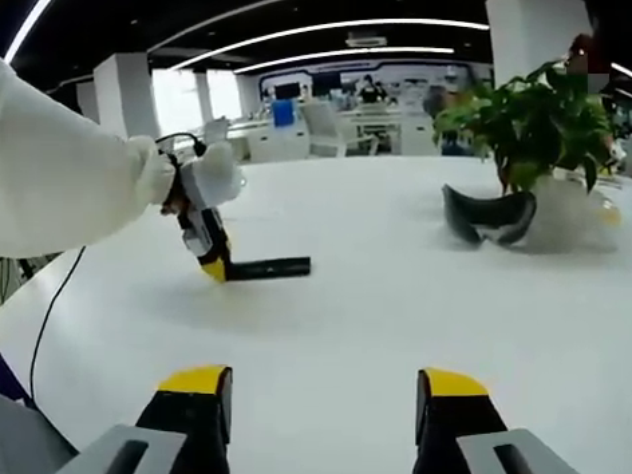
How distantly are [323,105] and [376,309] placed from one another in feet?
6.301

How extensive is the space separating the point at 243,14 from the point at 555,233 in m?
4.451

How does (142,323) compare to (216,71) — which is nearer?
(142,323)

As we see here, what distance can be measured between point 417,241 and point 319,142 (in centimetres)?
195.1

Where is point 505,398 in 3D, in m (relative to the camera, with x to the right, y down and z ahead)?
(0.172, 0.148, 0.183)

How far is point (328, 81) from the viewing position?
15.521 ft

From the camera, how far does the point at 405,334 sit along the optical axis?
284 millimetres

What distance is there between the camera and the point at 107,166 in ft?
0.746

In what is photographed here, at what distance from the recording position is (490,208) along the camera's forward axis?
44.6cm

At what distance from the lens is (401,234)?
0.482 m

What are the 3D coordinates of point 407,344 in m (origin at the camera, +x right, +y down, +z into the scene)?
(0.096, 0.114, 0.270)

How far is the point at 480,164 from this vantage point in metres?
0.880

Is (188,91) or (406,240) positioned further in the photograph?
(188,91)

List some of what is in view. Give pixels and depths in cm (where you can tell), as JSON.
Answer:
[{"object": "potted plant", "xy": [533, 131], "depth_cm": 31.6}, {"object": "white sleeve", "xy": [11, 178]}]

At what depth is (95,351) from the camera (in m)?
0.282

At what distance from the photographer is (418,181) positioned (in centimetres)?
74.0

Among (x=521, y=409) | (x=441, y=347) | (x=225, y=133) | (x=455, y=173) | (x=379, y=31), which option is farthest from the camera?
(x=379, y=31)

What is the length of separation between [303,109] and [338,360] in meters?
2.211
